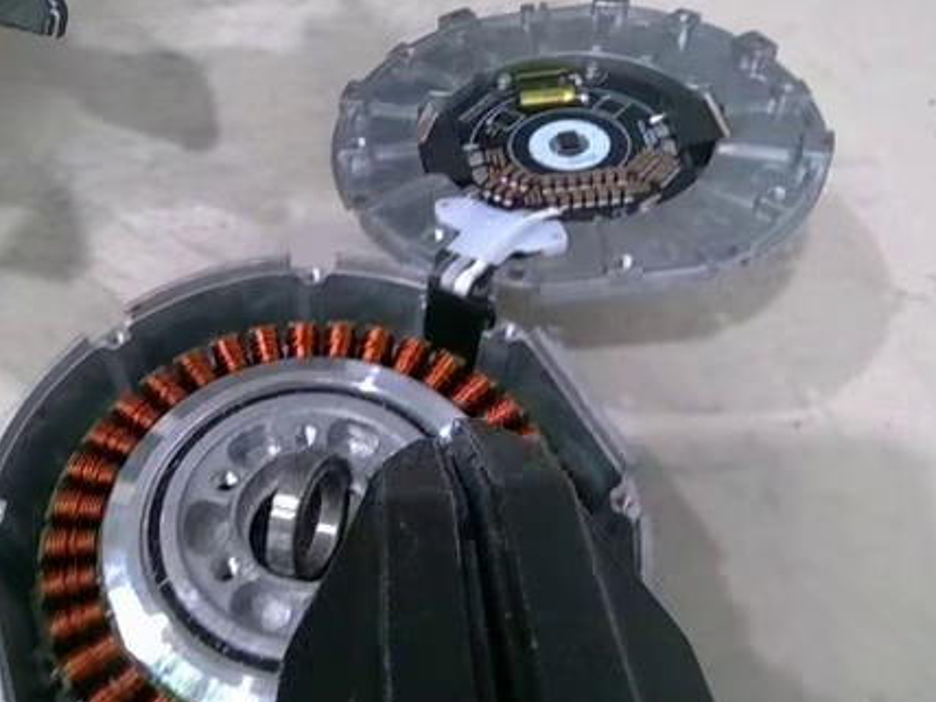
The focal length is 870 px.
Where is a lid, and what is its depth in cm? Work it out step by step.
Position in the image: (657, 132)
Opposite edges: (335, 179), (821, 117)
Size in pixels = sqrt((821 - 335)^2 + (179 - 117)^2) = 490 px
Physical size ≈ 9.2 cm
Distance from the camera = focal length * physical size / size in pixels = 870 * 9.2 / 490 = 16.3 cm
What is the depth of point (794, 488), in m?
0.158
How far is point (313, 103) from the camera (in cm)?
22.1
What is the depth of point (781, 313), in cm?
18.3
